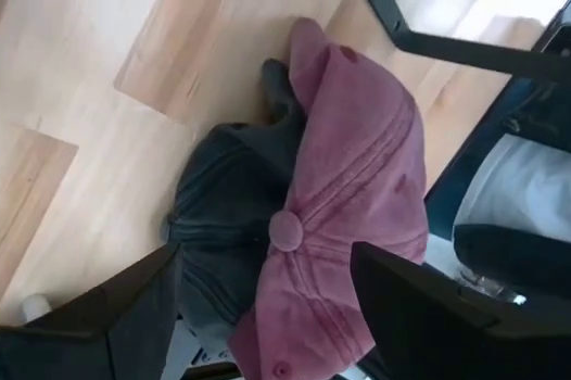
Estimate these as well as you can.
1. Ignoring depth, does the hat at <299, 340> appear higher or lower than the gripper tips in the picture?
lower
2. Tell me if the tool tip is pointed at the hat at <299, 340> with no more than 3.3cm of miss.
no
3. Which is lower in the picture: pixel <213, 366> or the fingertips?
pixel <213, 366>
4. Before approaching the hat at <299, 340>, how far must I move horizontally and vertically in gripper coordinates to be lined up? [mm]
right: 19mm / down: 66mm
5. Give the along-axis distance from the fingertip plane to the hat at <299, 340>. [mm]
38mm
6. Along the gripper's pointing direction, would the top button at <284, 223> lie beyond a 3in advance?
no
